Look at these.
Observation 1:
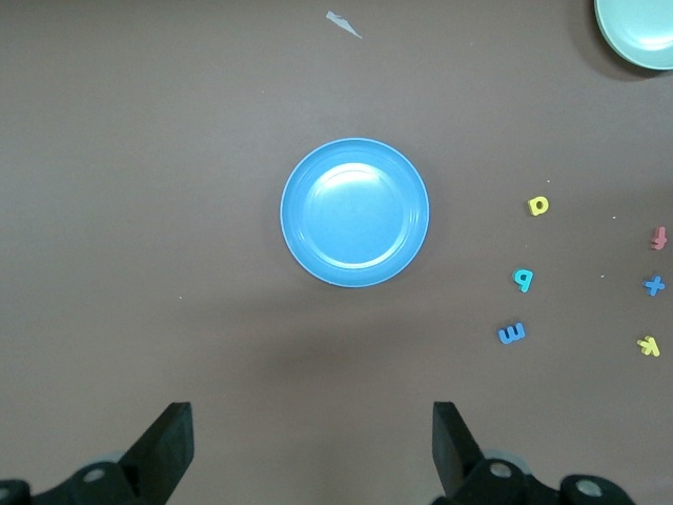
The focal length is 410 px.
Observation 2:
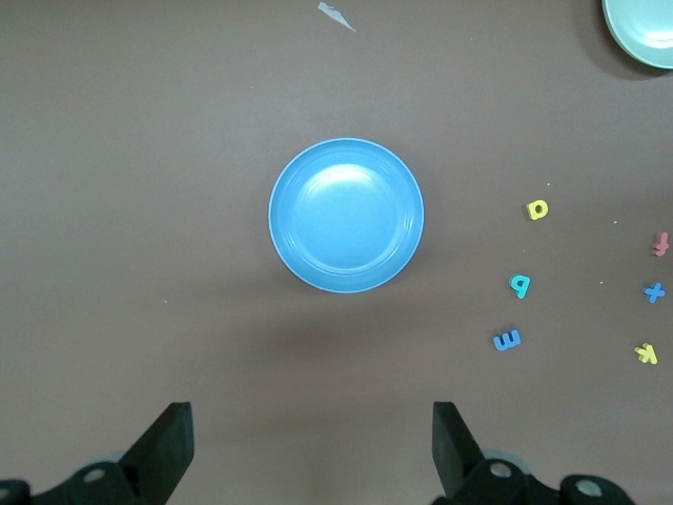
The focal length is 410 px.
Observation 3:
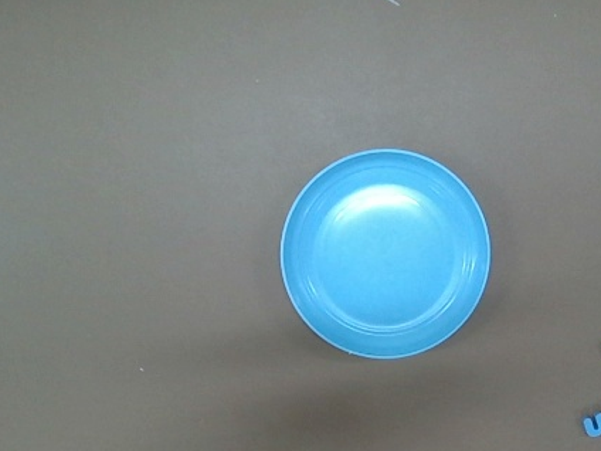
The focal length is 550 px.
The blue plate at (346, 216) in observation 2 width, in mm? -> 201 millimeters.
